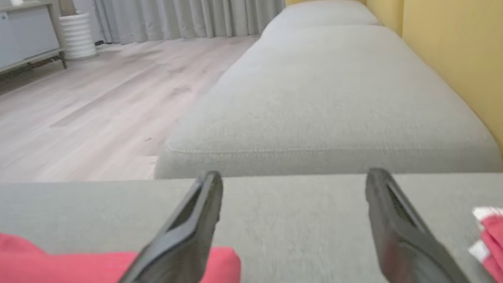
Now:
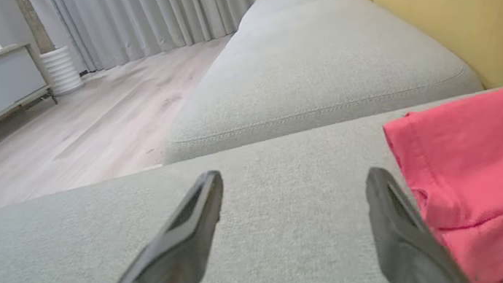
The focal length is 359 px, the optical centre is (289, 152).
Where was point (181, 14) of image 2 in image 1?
[208, 5]
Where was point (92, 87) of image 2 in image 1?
[104, 59]
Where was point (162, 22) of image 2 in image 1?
[187, 9]
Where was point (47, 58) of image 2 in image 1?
[65, 21]
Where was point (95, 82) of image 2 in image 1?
[109, 55]
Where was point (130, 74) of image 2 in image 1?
[145, 54]
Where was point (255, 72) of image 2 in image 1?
[271, 92]
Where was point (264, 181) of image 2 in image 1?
[258, 237]
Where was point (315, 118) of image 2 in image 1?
[323, 158]
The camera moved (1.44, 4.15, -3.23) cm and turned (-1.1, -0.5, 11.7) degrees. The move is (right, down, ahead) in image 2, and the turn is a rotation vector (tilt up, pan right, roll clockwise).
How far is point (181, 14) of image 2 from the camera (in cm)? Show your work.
In image 1: (208, 5)
Lens distortion: small
Corrected for the turn = (208, 5) rotated by (1.1, 0.5, -11.7) degrees = (182, 17)
Parallax in y = 17 - 14 = 3 px, too small to triangulate
Estimated depth ≈ 350.8 cm
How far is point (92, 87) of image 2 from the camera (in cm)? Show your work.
In image 1: (104, 59)
Lens distortion: small
Corrected for the turn = (104, 59) rotated by (1.1, 0.5, -11.7) degrees = (92, 91)
Parallax in y = 91 - 87 = 4 px, too small to triangulate
Estimated depth ≈ 299.9 cm
